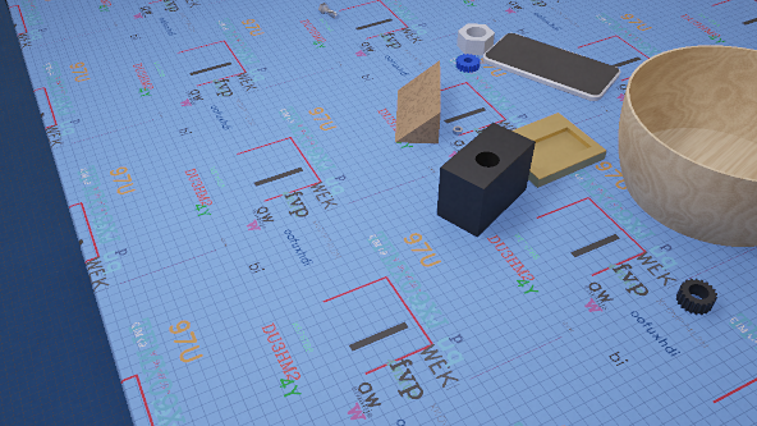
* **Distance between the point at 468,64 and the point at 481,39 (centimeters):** 4 centimetres
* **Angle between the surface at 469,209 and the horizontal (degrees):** 90 degrees
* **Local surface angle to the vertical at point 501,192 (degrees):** 0 degrees
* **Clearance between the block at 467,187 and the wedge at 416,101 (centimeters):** 6 centimetres
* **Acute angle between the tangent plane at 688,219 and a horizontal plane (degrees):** 74 degrees
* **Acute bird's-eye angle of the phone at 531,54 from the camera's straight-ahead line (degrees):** 55 degrees
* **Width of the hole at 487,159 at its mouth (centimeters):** 2 centimetres
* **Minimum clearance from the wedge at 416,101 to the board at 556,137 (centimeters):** 6 centimetres
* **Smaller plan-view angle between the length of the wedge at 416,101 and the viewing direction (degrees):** 3 degrees
